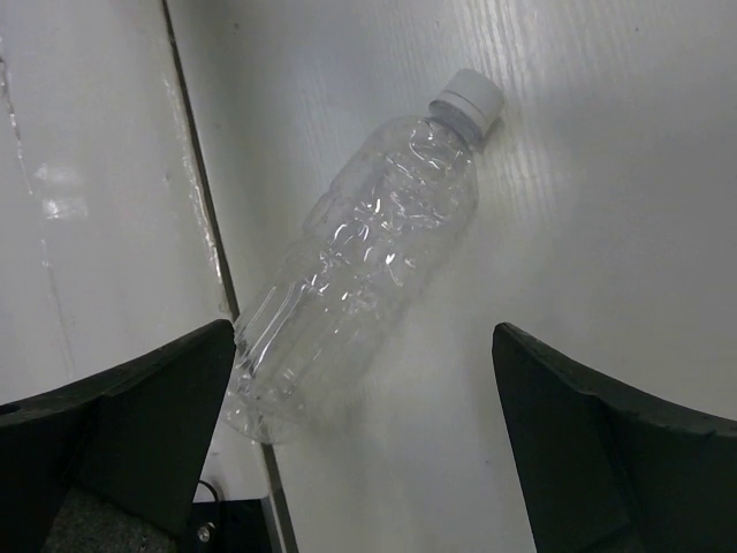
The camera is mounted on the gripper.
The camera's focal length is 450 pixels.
1. What lateral offset do the fingertips have to make up to be aligned with the bottle @ (x=393, y=216)? In cm, please.
1.3 right
2. How far is the bottle @ (x=393, y=216) in front of your fingers, counting only the gripper's forward direction? In cm, please.
11.1
